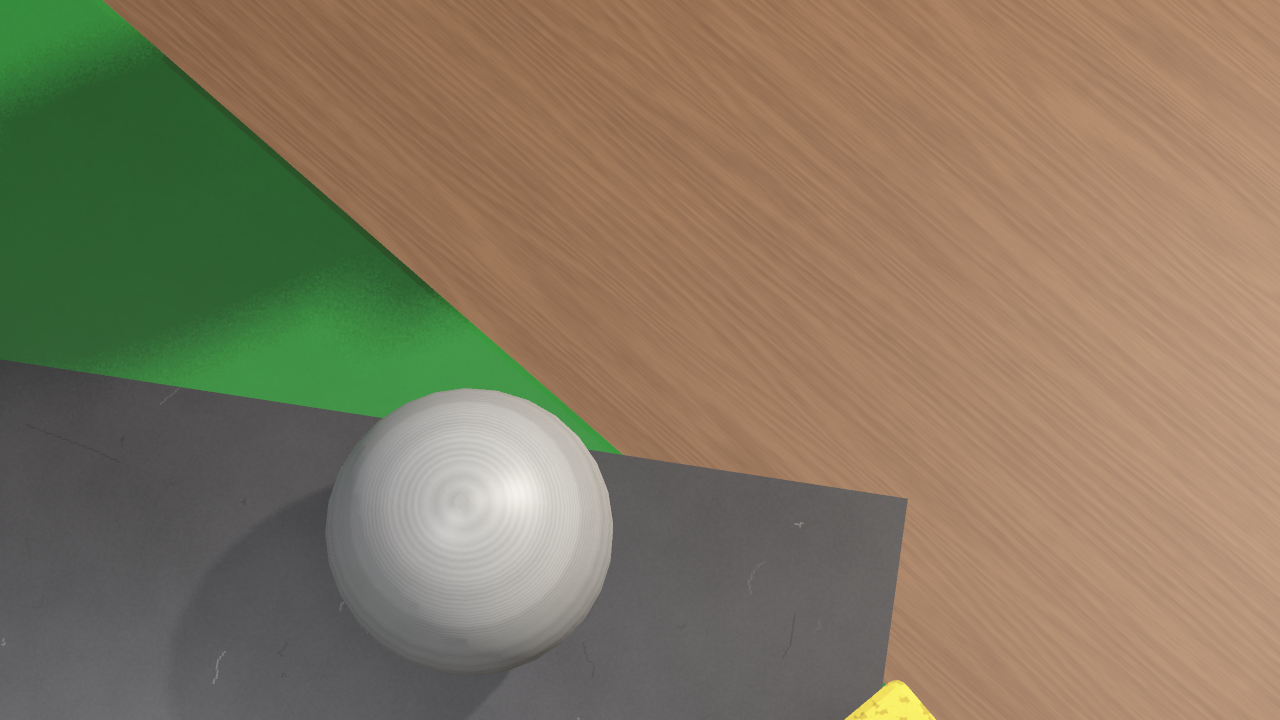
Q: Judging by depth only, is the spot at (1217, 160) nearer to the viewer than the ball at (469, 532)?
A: nope
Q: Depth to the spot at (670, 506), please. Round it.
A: 0.7 m
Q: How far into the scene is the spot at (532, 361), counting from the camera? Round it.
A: 1.4 m
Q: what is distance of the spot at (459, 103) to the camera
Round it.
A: 1.4 m
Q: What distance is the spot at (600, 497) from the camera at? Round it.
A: 0.7 m
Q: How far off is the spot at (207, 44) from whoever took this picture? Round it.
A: 1.4 m
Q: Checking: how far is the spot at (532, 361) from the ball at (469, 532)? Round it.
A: 0.8 m
